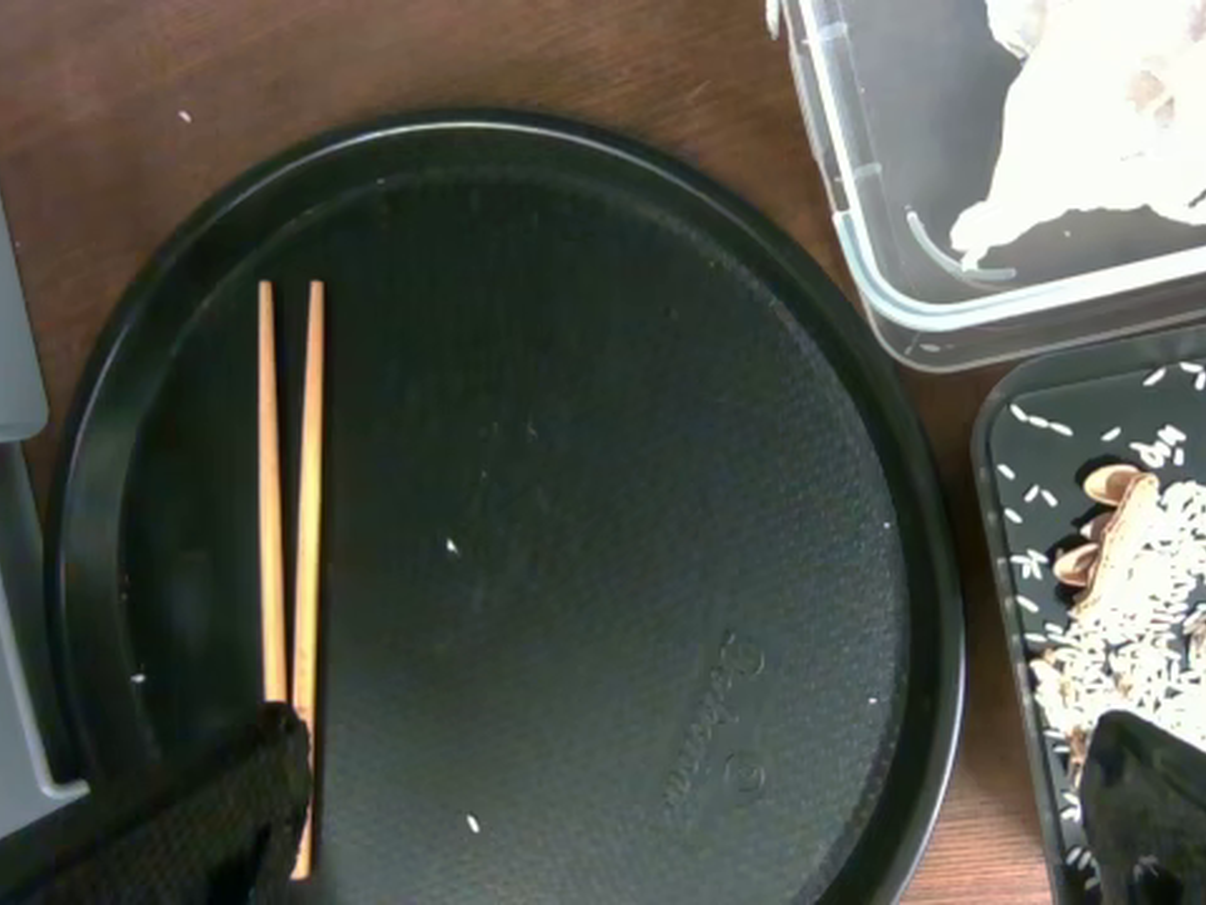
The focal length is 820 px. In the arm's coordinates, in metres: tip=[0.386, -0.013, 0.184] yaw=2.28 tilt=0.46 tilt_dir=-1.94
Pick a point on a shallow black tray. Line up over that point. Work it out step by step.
Shallow black tray: at (644, 654)
Going straight down, the gripper lands at: (819, 540)
Error right in the image ≈ -0.061 m
Error up in the image ≈ -0.044 m
Image right, in the arm's axes = (cos(yaw), sin(yaw)) = (cos(2.28), sin(2.28)) = (-0.651, 0.759)
Image up, in the arm's axes = (-sin(yaw), cos(yaw)) = (-0.759, -0.651)
Move = error right · image right + error up · image up = -0.061 · (-0.651, 0.759) + (-0.044) · (-0.759, -0.651) = (0.073, -0.018) m
Goal = tip + move = (0.386, -0.013) + (0.073, -0.018) = (0.459, -0.031) m
Length of the move = √(0.073² + (-0.018)²) = 0.075 m
Lined up before moving (within 0.02 m)? 0.075 ≥ 0.02, so no
